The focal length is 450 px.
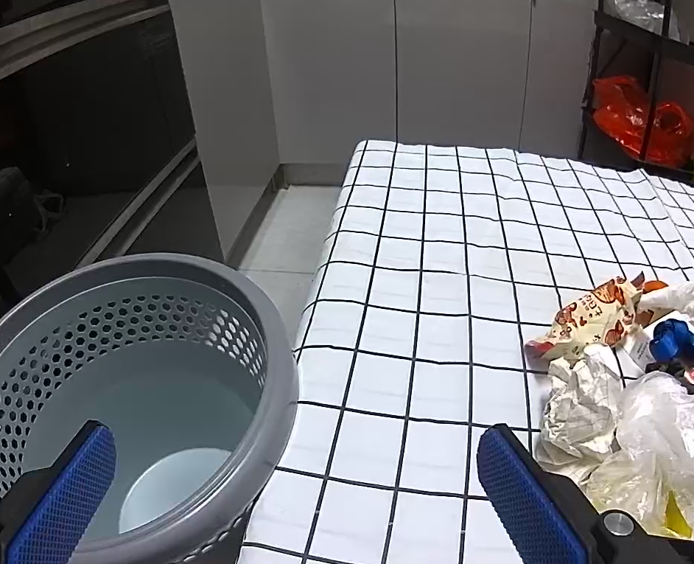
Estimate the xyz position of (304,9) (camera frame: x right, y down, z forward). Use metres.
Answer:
(-0.092, -0.713, 1.023)

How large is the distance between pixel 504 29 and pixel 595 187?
2.411 ft

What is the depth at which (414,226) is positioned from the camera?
420 mm

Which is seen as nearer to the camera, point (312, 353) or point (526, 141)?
point (312, 353)

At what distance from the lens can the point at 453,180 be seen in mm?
491

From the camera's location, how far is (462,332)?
31.4cm

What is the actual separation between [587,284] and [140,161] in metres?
0.592

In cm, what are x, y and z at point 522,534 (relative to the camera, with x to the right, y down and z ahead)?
(4.0, 5.4, 8.2)

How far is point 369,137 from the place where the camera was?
49.11 inches

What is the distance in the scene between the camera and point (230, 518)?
20.1cm

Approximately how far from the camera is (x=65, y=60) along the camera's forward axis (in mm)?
398

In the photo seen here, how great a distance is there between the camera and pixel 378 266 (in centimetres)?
37.5

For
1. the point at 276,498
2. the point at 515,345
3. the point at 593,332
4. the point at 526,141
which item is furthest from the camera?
the point at 526,141

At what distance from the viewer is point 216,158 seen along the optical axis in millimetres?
868

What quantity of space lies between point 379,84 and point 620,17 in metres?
0.667

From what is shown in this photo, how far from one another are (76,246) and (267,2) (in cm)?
89.6

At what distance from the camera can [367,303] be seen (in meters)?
0.339

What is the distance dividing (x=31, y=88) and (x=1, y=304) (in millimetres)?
231

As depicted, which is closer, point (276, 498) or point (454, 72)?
point (276, 498)

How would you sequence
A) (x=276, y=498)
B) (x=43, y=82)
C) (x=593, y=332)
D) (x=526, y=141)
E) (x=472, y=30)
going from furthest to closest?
(x=526, y=141) → (x=472, y=30) → (x=43, y=82) → (x=593, y=332) → (x=276, y=498)

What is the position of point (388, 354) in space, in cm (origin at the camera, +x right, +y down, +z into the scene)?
(2.8, 4.8, 30.0)

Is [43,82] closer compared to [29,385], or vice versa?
[29,385]

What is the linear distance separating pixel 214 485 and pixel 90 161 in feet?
1.478
